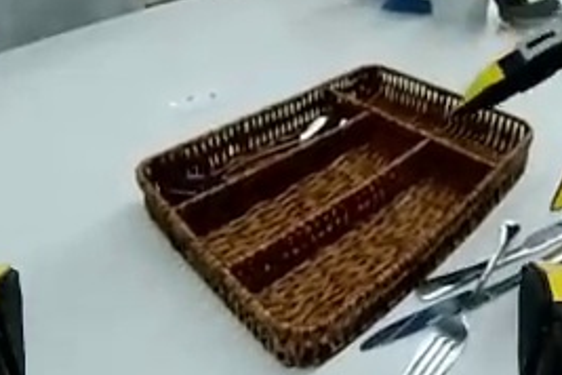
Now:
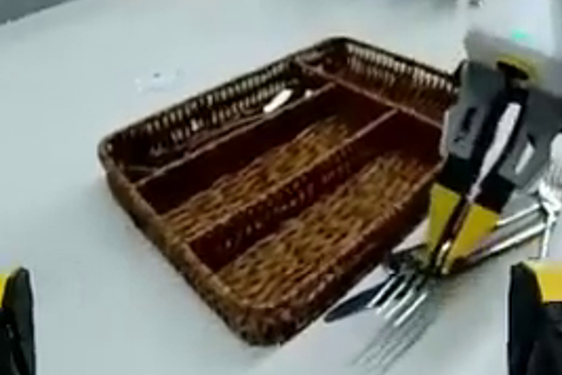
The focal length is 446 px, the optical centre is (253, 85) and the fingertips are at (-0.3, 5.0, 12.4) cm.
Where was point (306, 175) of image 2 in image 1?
[343, 203]
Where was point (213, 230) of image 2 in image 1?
[253, 256]
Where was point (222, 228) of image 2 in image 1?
[261, 254]
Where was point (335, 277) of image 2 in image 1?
[371, 302]
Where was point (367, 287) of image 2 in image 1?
[403, 314]
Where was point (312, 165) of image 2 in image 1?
[348, 193]
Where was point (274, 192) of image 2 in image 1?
[312, 219]
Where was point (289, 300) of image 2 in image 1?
[327, 324]
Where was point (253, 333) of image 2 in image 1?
[290, 356]
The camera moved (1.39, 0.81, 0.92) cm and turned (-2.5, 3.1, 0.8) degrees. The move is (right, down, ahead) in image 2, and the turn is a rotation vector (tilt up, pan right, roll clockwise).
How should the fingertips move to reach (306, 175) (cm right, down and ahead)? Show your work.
Same point in image 1: (343, 203)
Lens distortion: too large to triangulate
Depth ≈ 37.0 cm
Right of the camera ≈ 4.5 cm
Down from the camera ≈ 7.7 cm
Offset = (right, down, depth) − fingertips = (4.5, 7.7, 37.0) − (-0.3, 5.0, 12.4) = (4.8, 2.7, 24.6) cm
Between the fingers? no
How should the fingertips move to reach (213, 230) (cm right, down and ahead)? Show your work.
Same point in image 1: (253, 256)
Lens distortion: too large to triangulate
Depth ≈ 31.7 cm
Right of the camera ≈ -2.9 cm
Down from the camera ≈ 10.8 cm
Offset = (right, down, depth) − fingertips = (-2.9, 10.8, 31.7) − (-0.3, 5.0, 12.4) = (-2.6, 5.8, 19.3) cm
Between the fingers? no
